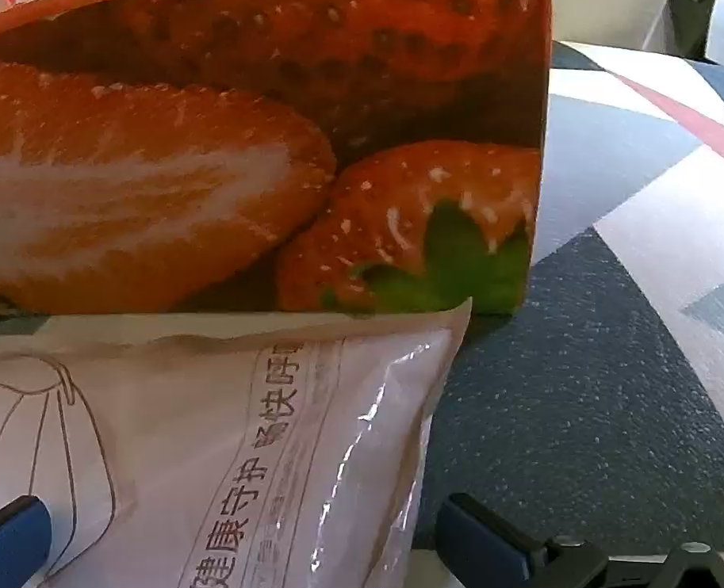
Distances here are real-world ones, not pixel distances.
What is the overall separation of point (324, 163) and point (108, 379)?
10.9cm

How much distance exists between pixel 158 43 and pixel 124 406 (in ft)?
0.39

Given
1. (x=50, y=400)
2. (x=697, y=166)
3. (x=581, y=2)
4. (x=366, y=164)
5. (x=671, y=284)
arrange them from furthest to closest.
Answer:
(x=581, y=2) > (x=697, y=166) > (x=671, y=284) > (x=50, y=400) > (x=366, y=164)

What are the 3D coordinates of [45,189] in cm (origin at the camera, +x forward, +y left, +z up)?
(17.6, 10.3, 3.8)

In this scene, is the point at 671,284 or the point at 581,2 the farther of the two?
the point at 581,2

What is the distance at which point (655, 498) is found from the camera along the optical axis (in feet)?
0.51

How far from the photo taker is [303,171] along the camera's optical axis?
0.17 metres

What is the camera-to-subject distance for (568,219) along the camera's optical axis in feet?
0.81

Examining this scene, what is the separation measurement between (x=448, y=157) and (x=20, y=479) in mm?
170

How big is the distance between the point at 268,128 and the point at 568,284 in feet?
0.42

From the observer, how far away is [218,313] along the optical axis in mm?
215

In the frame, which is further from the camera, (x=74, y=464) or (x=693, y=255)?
(x=693, y=255)

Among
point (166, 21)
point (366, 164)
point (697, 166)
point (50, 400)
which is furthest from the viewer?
point (697, 166)

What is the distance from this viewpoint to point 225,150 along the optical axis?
0.17 m

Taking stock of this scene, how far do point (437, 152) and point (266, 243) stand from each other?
0.208 ft

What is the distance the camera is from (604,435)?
173 millimetres

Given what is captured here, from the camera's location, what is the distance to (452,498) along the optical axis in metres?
0.13

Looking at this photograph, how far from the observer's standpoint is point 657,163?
0.904 ft

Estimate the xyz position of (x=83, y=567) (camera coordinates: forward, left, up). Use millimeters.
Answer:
(140, 76, -76)

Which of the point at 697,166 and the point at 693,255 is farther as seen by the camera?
the point at 697,166

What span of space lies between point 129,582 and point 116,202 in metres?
0.12

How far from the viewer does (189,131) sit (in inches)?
6.32

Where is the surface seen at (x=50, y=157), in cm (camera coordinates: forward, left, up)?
(16.7, 9.7, 4.7)
